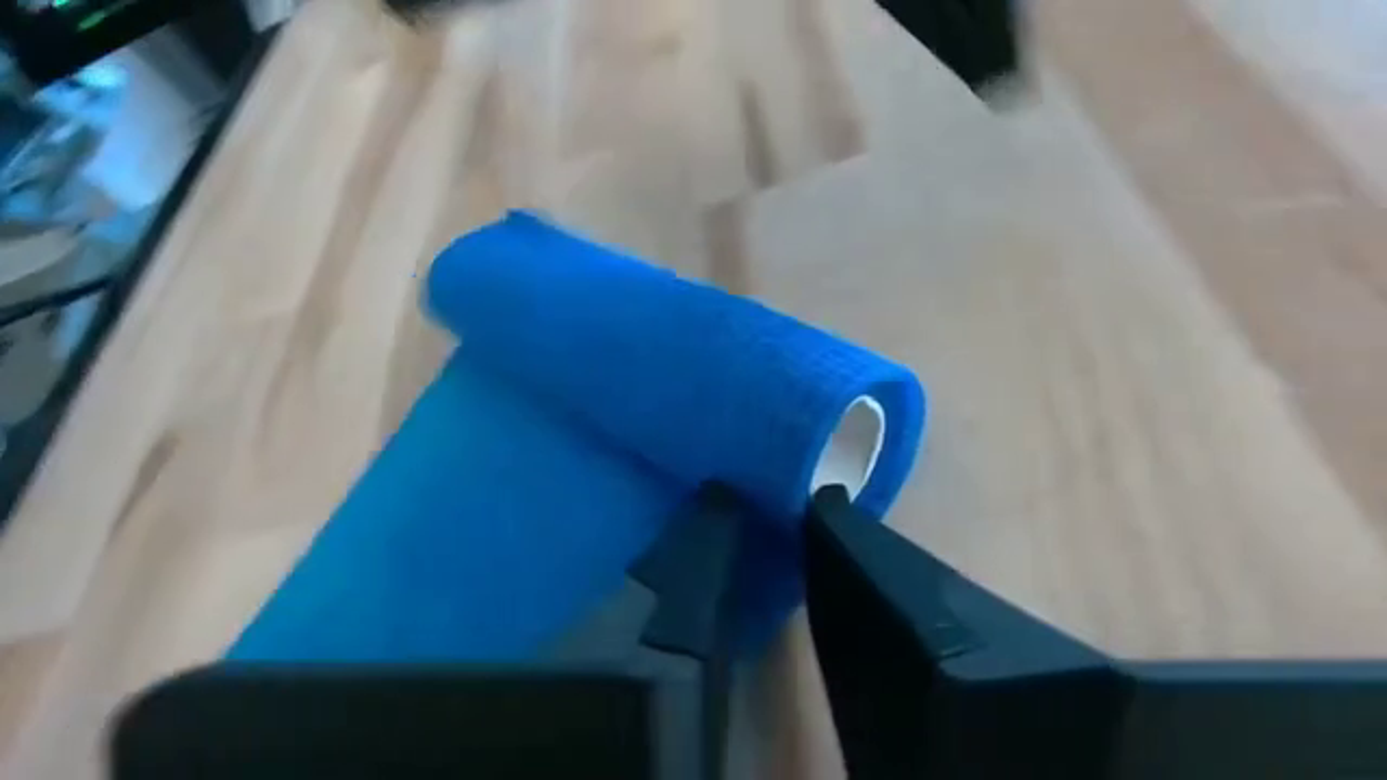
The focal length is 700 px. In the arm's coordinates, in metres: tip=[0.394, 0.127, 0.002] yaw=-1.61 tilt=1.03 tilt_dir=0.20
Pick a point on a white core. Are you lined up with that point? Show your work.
White core: at (861, 436)
Spot straight below the gripper: (773, 511)
Gap right in the image ≈ 0.016 m
Gap up in the image ≈ 0.007 m
Image right, in the arm's axes = (cos(yaw), sin(yaw)) = (cos(-1.61), sin(-1.61)) = (-0.039, -0.999)
Image up, in the arm's axes = (-sin(yaw), cos(yaw)) = (0.999, -0.039)
Move = gap right * image right + gap up * image up = 0.016 * (-0.039, -0.999) + 0.007 * (0.999, -0.039) = (0.006, -0.016) m
New position = tip + move = (0.394, 0.127) + (0.006, -0.016) = (0.400, 0.111) m
Length of the move = sqrt(0.006^2 + (-0.016)^2) = 0.017 m
Lined up (within 0.02 m)? 0.017 < 0.02, so yes
